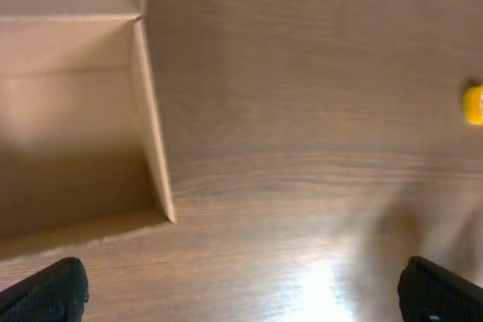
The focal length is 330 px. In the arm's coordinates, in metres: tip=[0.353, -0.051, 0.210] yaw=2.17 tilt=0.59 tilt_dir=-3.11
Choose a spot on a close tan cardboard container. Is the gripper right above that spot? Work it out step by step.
Close tan cardboard container: at (48, 182)
Where the gripper would land: (166, 200)
Offset right in the image: about -0.097 m
Offset up in the image: about 0.017 m
Image right, in the arm's axes = (cos(yaw), sin(yaw)) = (cos(2.17), sin(2.17)) = (-0.564, 0.826)
Image up, in the arm's axes = (-sin(yaw), cos(yaw)) = (-0.826, -0.564)
Move = offset right * image right + offset up * image up = -0.097 * (-0.564, 0.826) + 0.017 * (-0.826, -0.564) = (0.041, -0.090) m
New position = tip + move = (0.353, -0.051) + (0.041, -0.090) = (0.394, -0.141) m
Distance to move = sqrt(0.041^2 + (-0.090)^2) = 0.099 m
Lined up (within 0.02 m)? 0.099 >= 0.02, so no
